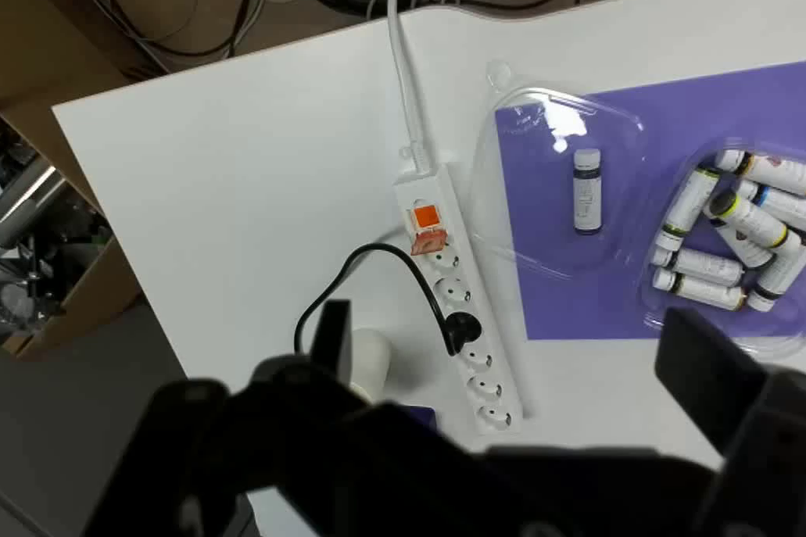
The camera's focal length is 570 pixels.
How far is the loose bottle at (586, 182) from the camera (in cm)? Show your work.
Actual size ≈ 8.3 cm
Endpoints: (586, 148), (588, 233)
Apparent size = √((588 − 586)² + (233 − 148)²) = 85 px
Depth = focal length × actual size ÷ apparent size = 570 × 8.3 ÷ 85 = 55.7 cm
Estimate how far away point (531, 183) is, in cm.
55.8
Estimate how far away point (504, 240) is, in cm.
59.7
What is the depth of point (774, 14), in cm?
44.0
